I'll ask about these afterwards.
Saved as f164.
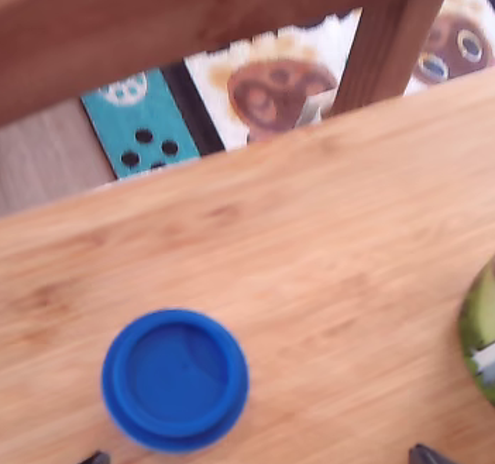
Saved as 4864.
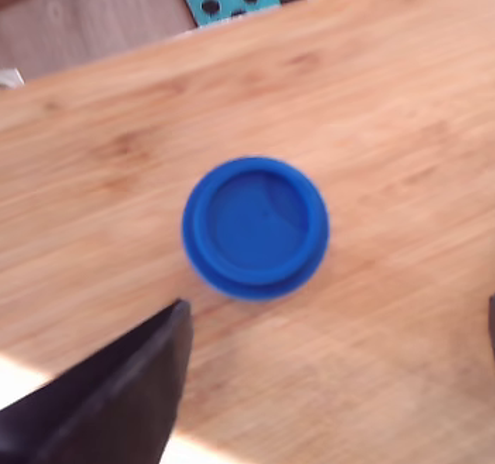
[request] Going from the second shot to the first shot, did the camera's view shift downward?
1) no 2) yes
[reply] 1)
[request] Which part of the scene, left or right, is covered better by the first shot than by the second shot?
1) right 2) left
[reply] 1)
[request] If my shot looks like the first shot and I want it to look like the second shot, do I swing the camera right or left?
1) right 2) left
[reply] 2)
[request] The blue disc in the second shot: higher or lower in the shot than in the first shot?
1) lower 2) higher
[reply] 2)
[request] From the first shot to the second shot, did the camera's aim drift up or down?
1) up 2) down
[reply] 2)
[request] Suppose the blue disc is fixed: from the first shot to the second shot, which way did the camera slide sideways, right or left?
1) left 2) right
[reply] 1)
